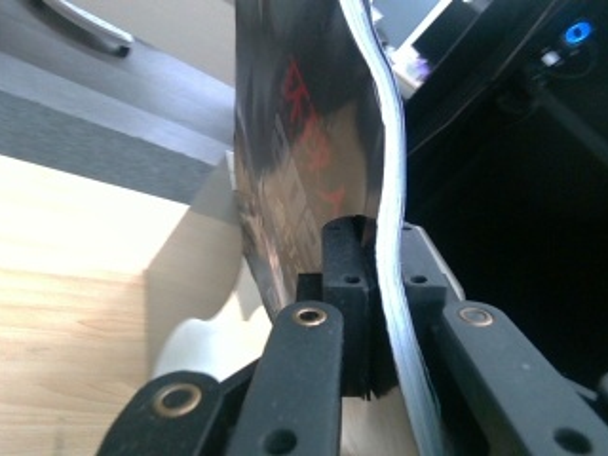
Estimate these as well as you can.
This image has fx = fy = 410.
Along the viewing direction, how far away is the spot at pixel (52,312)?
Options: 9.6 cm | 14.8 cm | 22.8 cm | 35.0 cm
35.0 cm
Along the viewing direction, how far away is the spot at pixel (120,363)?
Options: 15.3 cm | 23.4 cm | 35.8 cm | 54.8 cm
35.8 cm
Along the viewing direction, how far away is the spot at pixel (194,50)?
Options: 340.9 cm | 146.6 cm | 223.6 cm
146.6 cm
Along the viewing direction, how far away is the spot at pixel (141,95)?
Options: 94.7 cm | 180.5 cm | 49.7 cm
180.5 cm
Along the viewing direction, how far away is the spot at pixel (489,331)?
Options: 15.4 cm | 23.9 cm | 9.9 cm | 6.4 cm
6.4 cm
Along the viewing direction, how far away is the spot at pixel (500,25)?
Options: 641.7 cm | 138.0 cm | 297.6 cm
138.0 cm
